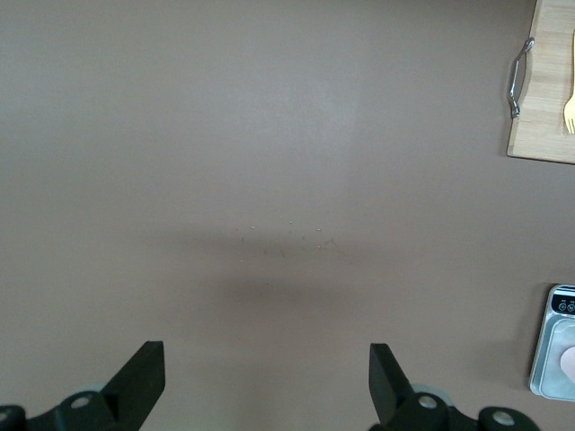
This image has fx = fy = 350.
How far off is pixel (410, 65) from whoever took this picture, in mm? 544 millimetres, roughly.
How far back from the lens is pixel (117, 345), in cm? Close to 61.8 centimetres.
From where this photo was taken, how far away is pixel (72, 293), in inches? Depth: 23.8 inches.
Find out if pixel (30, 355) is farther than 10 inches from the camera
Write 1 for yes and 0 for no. 1
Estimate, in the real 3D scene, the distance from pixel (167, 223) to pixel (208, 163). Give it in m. Straight line: 0.122 metres.
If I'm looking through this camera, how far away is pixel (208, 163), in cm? Depth: 56.9 centimetres.
